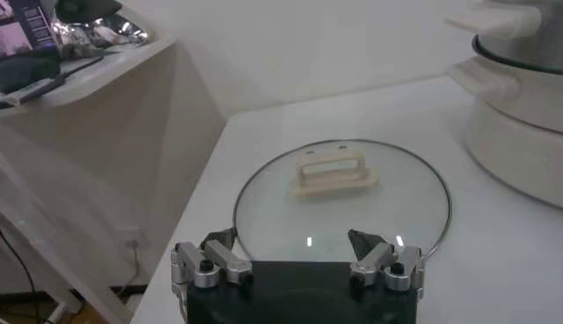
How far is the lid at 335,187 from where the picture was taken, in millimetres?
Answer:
369
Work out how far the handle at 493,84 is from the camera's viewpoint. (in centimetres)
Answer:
29.0
